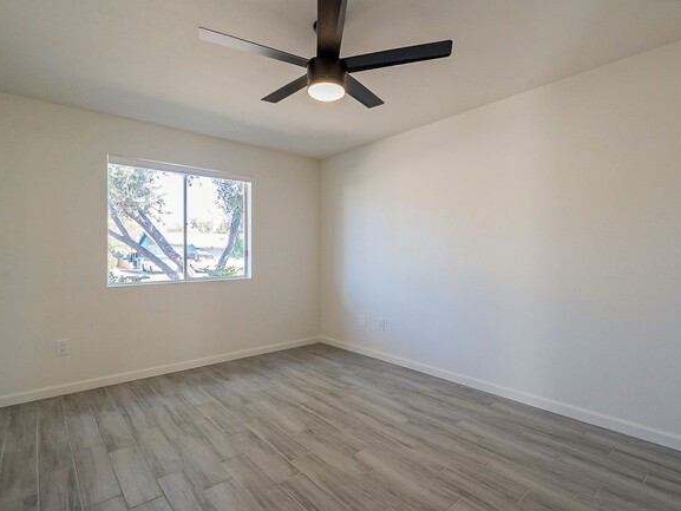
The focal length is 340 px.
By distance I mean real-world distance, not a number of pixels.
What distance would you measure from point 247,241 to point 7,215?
7.02 feet

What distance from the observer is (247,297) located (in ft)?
13.3

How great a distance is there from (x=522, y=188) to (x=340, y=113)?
1.73 meters

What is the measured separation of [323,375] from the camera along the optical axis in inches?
134

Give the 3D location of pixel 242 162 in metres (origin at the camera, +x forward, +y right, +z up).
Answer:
(4.02, -1.18, 1.12)

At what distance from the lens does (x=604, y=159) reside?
2.45 meters

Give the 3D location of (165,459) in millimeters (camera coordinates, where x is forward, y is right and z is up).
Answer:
(1978, -1040, -1213)

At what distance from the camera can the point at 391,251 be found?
388 centimetres

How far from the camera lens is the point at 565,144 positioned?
2629 millimetres

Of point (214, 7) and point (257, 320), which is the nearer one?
point (214, 7)

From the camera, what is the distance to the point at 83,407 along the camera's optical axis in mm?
2628

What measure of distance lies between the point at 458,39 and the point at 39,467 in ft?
11.6

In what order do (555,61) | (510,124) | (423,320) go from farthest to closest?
(423,320), (510,124), (555,61)

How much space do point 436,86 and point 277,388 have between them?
2895 millimetres

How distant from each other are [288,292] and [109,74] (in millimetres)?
2906

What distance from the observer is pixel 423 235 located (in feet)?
11.7

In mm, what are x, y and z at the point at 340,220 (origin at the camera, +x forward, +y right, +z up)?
(4517, -7, 473)

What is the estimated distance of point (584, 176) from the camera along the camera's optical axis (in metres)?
2.54

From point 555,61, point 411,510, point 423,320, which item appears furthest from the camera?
point 423,320

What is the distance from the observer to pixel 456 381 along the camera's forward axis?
3270 mm

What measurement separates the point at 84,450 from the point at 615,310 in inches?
143

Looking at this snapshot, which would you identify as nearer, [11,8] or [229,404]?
[11,8]

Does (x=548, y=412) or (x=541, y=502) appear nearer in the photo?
(x=541, y=502)
